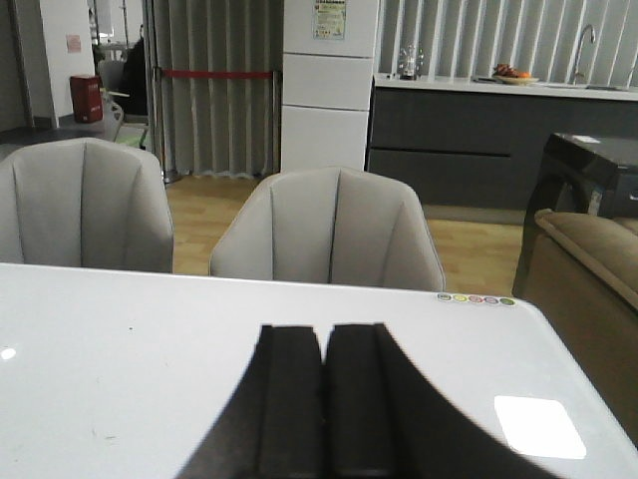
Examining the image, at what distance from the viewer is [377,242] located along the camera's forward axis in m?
1.060

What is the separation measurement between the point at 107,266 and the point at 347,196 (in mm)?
616

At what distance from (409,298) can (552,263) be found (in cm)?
94.9

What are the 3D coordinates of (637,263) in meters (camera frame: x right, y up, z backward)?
(0.828, -0.093, -1.275)

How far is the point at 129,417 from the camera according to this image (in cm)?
58.6

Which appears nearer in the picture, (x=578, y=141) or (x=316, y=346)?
(x=316, y=346)

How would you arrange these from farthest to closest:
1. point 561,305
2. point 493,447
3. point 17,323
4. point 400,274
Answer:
point 561,305 > point 400,274 > point 17,323 > point 493,447

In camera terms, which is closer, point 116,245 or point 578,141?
point 116,245

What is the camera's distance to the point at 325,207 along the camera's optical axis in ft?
3.584

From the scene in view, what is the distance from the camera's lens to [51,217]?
3.915 feet

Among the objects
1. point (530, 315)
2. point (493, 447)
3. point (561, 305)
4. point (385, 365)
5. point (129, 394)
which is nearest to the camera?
point (493, 447)

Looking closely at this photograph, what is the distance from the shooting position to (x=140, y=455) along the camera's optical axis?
53.6 centimetres

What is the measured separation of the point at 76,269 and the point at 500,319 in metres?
0.771

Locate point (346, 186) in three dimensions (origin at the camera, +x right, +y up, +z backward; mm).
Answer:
(68, 93, -1091)

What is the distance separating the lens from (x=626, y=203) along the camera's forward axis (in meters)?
1.719

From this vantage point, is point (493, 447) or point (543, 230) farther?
point (543, 230)

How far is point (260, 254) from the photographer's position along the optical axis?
3.464 feet

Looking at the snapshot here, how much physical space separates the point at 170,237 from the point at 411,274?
0.539 meters

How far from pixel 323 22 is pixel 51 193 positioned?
2.400 m

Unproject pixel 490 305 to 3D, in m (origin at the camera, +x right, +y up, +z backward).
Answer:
(0.314, -0.140, -0.885)

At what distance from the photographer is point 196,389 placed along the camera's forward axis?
0.636m

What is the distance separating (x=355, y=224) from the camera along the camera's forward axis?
1.072m

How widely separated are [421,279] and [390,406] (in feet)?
2.957
